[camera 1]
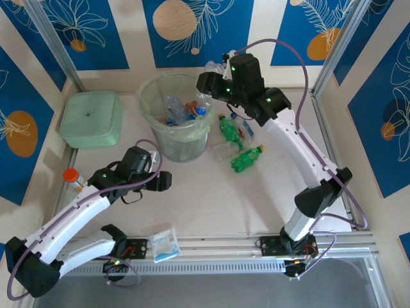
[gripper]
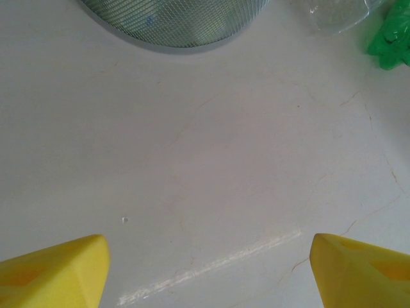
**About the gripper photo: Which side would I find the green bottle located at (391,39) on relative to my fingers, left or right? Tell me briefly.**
Looks like right.

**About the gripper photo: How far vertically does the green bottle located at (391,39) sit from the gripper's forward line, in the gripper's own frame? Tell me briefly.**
Offset is 6.7 cm up.

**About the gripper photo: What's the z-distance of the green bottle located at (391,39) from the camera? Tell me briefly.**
26.9 cm, roughly.

